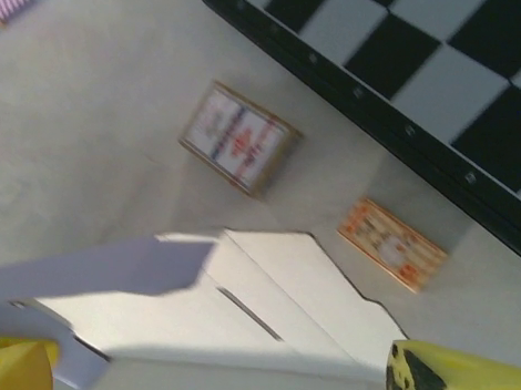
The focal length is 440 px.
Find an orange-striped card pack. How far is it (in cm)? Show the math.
Position in the image: (388, 240)
Edge pixels: (350, 211), (432, 274)
Span in the image = √((432 - 350)² + (274 - 211)²) = 103 px
Real span ≈ 5.9 cm
Distance = focal length × real span / span in the image = 440 × 5.9 / 103 = 25.2 cm
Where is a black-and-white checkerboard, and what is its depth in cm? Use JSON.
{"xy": [450, 27], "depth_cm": 23.1}
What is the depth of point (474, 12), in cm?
22.6
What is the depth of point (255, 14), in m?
0.308
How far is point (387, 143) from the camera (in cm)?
24.3
